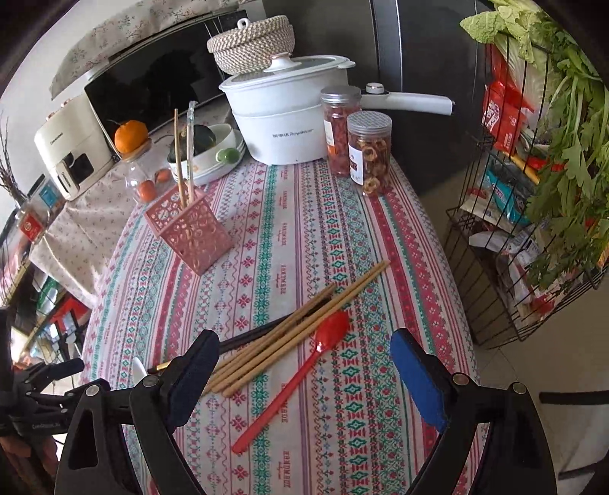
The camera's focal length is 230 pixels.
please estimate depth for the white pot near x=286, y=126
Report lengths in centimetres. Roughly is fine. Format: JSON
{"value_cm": 31}
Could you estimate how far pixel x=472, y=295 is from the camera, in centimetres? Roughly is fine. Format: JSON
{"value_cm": 40}
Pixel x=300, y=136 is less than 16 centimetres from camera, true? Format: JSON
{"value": false}
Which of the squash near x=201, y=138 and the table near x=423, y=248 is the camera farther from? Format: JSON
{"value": "squash"}
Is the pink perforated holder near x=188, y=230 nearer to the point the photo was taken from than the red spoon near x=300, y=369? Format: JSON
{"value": false}
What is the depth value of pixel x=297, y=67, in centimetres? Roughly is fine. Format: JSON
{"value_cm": 28}
